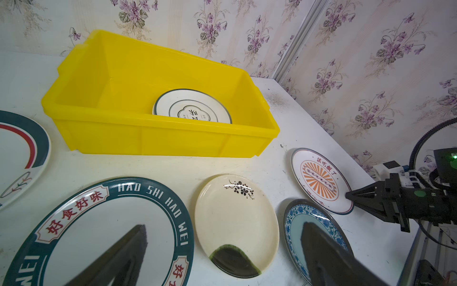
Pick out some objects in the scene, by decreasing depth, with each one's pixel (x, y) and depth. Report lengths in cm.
1. black-rimmed white plate: [318, 177]; 44.2 cm
2. black-rimmed white plate: [186, 103]; 39.8 cm
3. yellow plastic bin: [104, 94]; 35.1 cm
4. blue patterned plate: [299, 211]; 33.7 cm
5. cream plate: [236, 224]; 27.6 cm
6. black-rimmed white plate: [79, 230]; 19.8 cm

